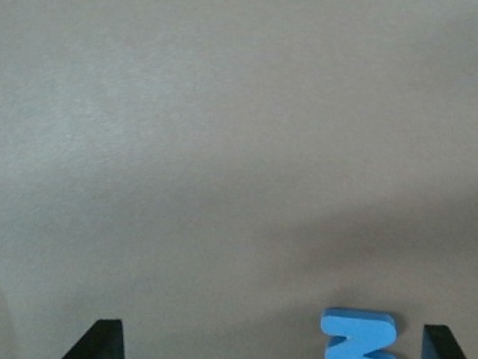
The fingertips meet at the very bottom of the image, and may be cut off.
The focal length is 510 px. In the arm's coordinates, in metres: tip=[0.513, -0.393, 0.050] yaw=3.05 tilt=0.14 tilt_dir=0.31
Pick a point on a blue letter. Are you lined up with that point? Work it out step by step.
Blue letter: at (359, 353)
Spot straight below the gripper: (298, 281)
Error right in the image ≈ 0.027 m
Error up in the image ≈ -0.029 m
Image right, in the arm's axes = (cos(yaw), sin(yaw)) = (cos(3.05), sin(3.05)) = (-0.996, 0.091)
Image up, in the arm's axes = (-sin(yaw), cos(yaw)) = (-0.091, -0.996)
Move = error right × image right + error up × image up = 0.027 × (-0.996, 0.091) + (-0.029) × (-0.091, -0.996) = (-0.024, 0.031) m
New position = tip + move = (0.513, -0.393) + (-0.024, 0.031) = (0.489, -0.362) m
Distance to move = √((-0.024)² + 0.031²) = 0.039 m
Lined up (within 0.02 m)? 0.039 ≥ 0.02, so no
